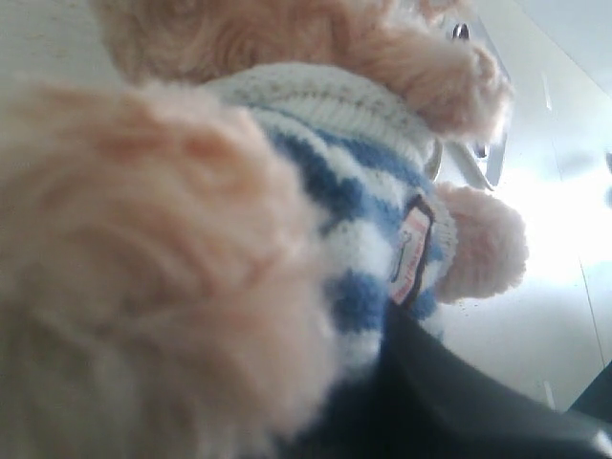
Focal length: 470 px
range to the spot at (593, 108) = 132.2cm
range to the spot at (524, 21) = 98.4cm
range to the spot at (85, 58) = 25.0cm
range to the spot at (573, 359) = 69.8cm
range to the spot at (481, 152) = 63.4cm
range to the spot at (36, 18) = 23.6cm
